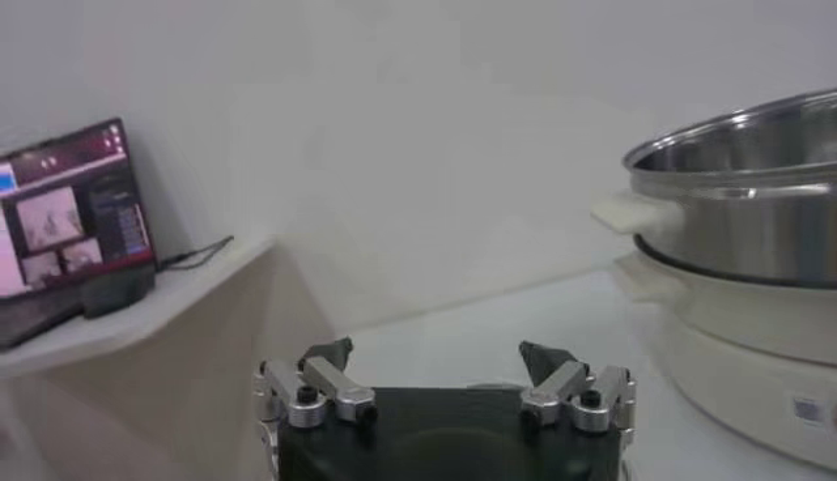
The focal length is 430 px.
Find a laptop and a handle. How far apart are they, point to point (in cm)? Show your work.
Laptop: pixel (73, 226), depth ≈ 71.3 cm
Handle: pixel (629, 212), depth ≈ 33.4 cm
Offset across the image ≈ 74.4 cm
Depth offset = 71.3 - 33.4 = 37.9 cm
Distance = sqrt(offset across the image^2 + depth offset^2) = sqrt(74.4^2 + 37.9^2) = 83.5 cm
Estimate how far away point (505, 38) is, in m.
0.63
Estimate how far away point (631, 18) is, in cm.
60.9
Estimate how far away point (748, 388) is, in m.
0.31
